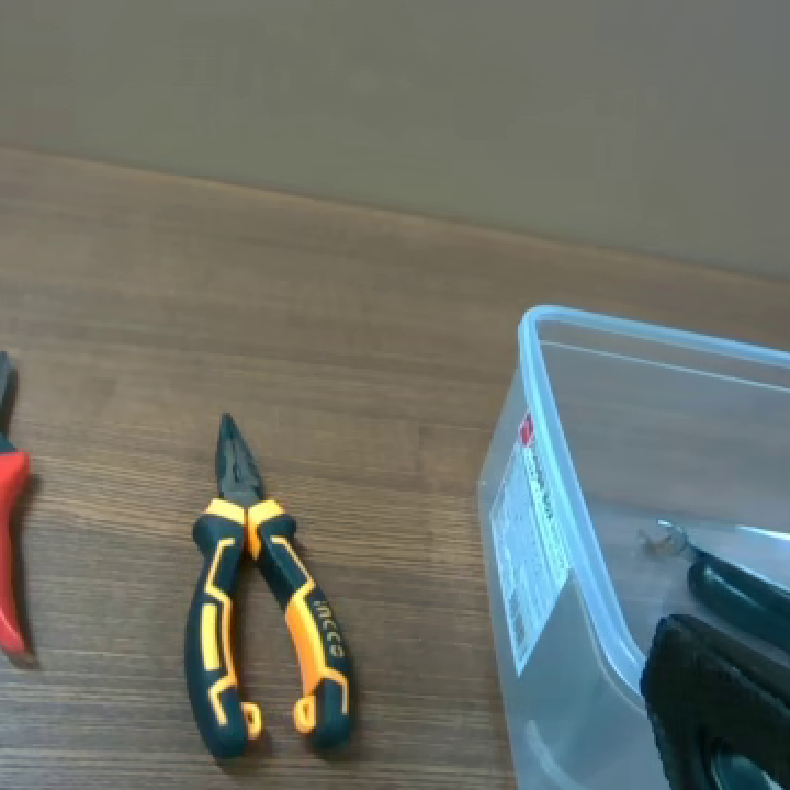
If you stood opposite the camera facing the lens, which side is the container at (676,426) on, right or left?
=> left
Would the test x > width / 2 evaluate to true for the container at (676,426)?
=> yes
